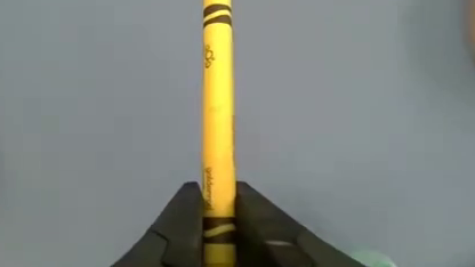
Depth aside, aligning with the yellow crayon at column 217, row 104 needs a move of 0 cm to the left and 3 cm up.
